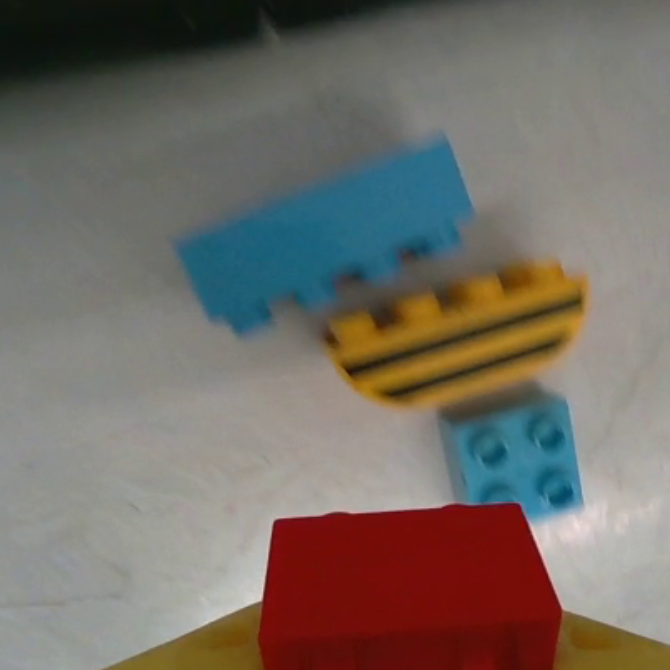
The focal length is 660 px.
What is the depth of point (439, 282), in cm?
17.9
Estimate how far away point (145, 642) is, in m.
0.182
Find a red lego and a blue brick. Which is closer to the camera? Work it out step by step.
Red lego: pixel (409, 627), depth ≈ 6.8 cm
Blue brick: pixel (350, 224), depth ≈ 14.2 cm
Depths: 6.8 < 14.2
Closer to the camera: red lego
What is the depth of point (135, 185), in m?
0.161
